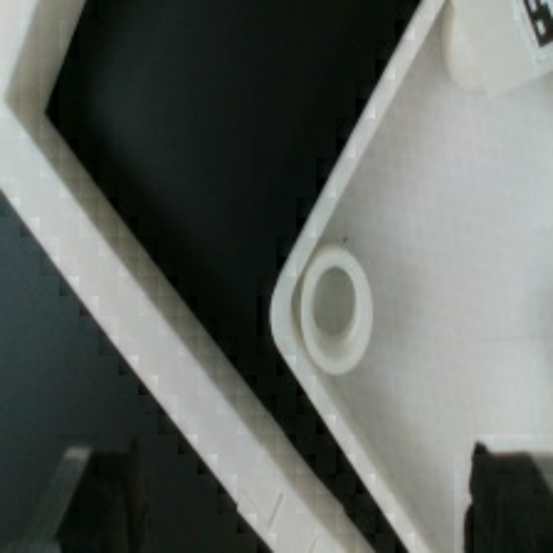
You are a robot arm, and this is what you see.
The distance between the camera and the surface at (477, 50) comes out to 16 cm.
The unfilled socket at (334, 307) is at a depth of 20 cm.
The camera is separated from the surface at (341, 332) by 20 cm.
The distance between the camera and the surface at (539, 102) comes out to 19 cm.
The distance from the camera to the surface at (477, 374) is 20 cm.
